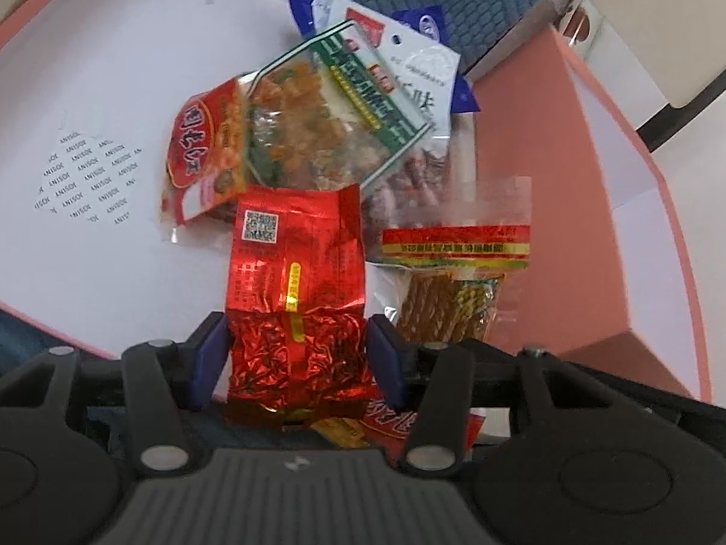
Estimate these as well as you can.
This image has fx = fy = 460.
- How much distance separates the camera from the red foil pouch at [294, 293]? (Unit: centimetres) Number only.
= 16.5
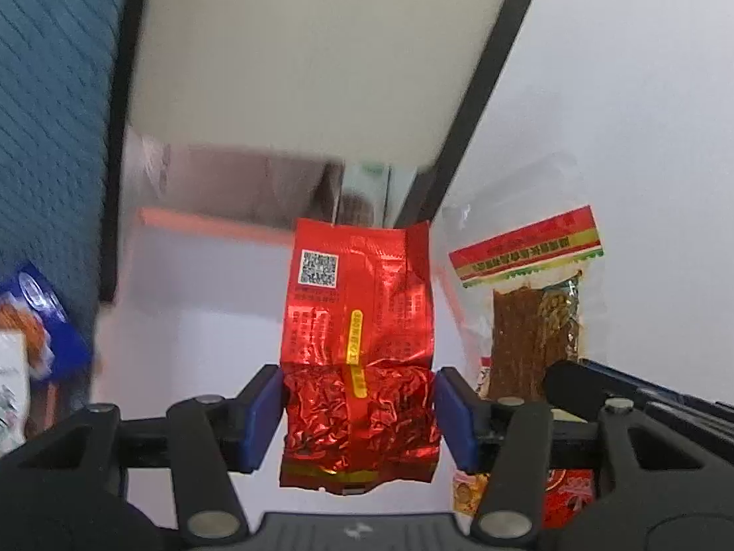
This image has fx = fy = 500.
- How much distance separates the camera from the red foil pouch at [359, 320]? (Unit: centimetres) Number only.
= 16.9
